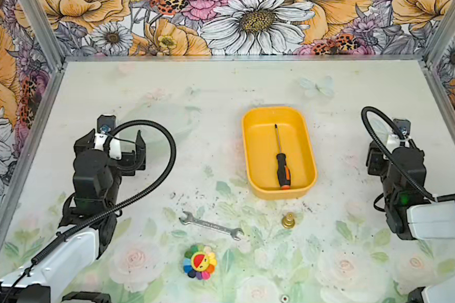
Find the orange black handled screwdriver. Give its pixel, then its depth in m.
(284, 176), 0.942 m
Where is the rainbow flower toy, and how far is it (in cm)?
(199, 259), 83.2 cm
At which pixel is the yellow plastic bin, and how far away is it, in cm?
(295, 135), 105.6 cm
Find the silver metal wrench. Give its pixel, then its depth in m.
(189, 220), 0.901 m
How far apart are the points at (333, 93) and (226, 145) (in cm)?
36.3
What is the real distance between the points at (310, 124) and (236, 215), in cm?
32.4
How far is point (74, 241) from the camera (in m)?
0.579
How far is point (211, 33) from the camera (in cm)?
120.5
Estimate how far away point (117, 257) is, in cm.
85.2
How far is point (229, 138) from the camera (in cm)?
104.9
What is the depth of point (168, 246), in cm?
87.2
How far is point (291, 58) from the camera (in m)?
1.296
